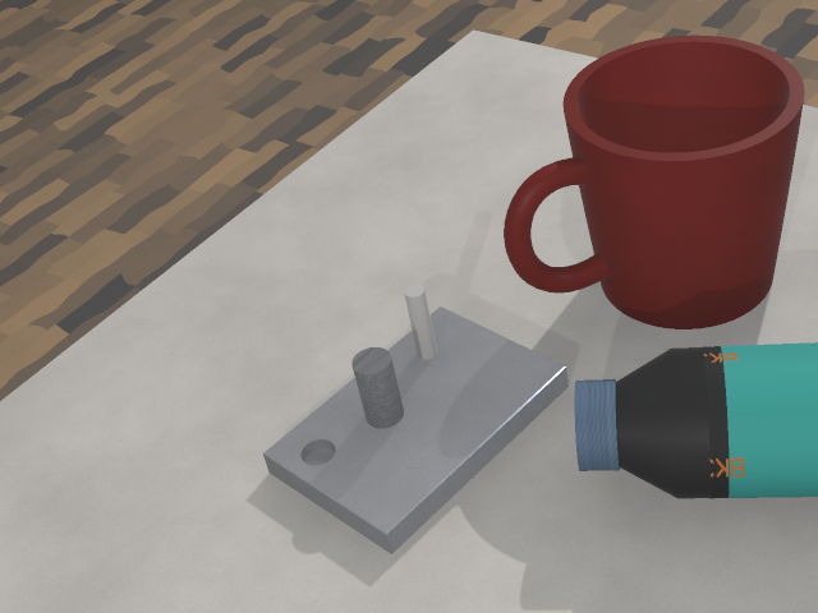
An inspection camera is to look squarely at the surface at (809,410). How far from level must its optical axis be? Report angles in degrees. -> 52°
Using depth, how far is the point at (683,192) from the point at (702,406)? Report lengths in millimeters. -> 83 mm
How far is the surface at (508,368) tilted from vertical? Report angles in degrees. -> 90°
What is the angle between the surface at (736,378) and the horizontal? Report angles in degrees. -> 11°
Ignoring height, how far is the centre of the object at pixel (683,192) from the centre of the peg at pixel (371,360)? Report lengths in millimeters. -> 140 mm
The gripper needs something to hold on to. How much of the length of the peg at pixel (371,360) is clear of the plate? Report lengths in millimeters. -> 27 mm
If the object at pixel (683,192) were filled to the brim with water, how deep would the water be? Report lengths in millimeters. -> 80 mm
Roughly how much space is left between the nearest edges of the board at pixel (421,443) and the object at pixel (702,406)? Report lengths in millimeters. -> 24 mm
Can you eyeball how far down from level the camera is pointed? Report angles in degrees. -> 39°
